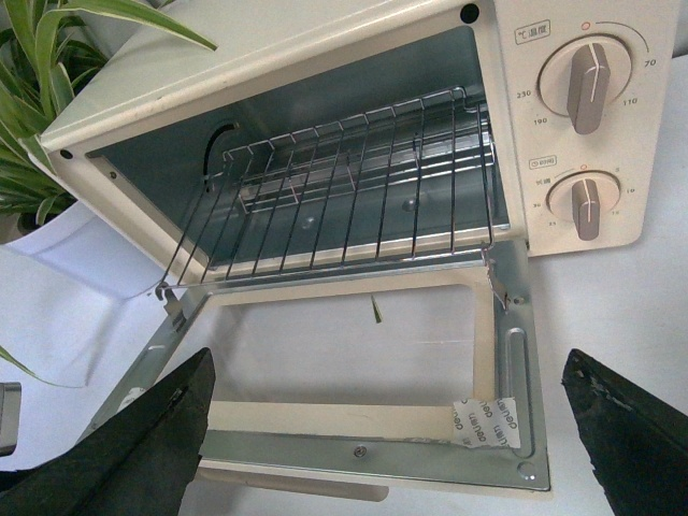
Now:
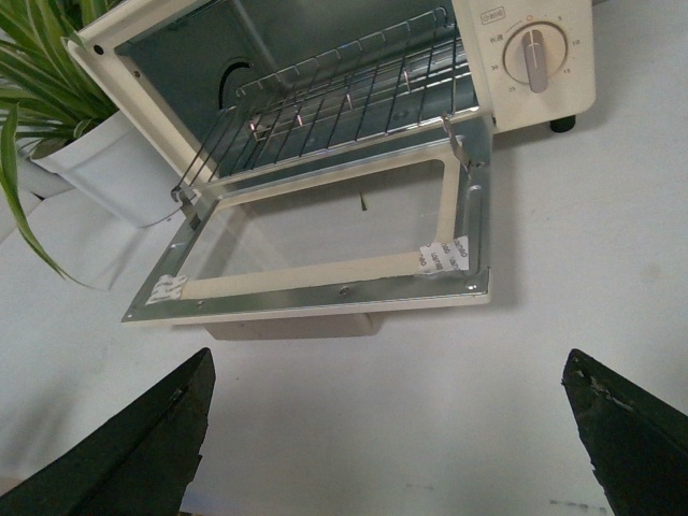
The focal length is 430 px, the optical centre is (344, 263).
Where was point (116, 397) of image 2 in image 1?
out of view
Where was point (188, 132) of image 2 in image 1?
[173, 226]
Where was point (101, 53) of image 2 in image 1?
[69, 157]
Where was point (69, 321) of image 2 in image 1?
[41, 420]
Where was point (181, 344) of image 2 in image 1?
hidden
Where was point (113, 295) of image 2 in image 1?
[91, 390]
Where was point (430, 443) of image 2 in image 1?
out of view
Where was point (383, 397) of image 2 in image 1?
out of view
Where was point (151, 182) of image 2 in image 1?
[128, 257]
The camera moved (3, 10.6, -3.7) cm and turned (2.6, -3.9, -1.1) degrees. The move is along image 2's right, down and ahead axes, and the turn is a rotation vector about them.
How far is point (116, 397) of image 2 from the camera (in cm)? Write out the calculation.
Same point in image 1: out of view, so can't triangulate
Estimated depth ≈ 35.1 cm
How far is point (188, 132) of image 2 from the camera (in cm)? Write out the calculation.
Same point in image 1: (173, 226)
Lens distortion: small
With the camera's turn undone = (173, 226) rotated by (-2.6, 3.9, 1.1) degrees = (207, 243)
Shift in y = 243 - 132 = 111 px
Pixels from centre = 243 - 263 = -20 px
Depth = (focal length × move down - pixels from centre × move ahead) / shift = (430 × 10.6 - (-20) × (-3.7)) / 111 = (4558 - 74) / 111 = 4484 / 111 = 40.4 cm
